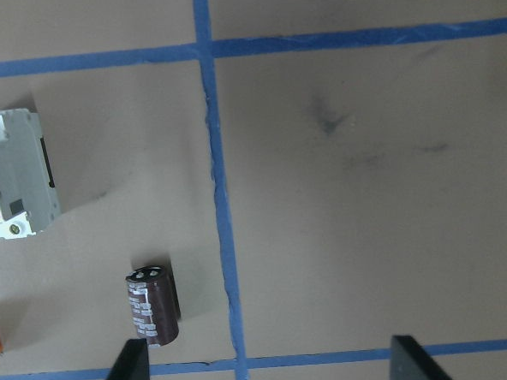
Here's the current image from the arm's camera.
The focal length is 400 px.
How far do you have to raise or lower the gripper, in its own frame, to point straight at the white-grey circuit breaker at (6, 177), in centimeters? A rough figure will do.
The gripper's vertical error to the white-grey circuit breaker at (6, 177), expressed in its own frame, is 7 cm up.
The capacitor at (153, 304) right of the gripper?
No
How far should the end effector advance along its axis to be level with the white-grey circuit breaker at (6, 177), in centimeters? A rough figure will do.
The remaining forward travel before the fingers are even with the white-grey circuit breaker at (6, 177) is 7 cm.
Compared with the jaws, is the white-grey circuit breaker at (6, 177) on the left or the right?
Relative to the gripper, the white-grey circuit breaker at (6, 177) is on the left.
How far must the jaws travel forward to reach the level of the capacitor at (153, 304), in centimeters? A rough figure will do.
Along the gripper's pointing direction, the capacitor at (153, 304) lies ahead of the fingertips by 11 cm.
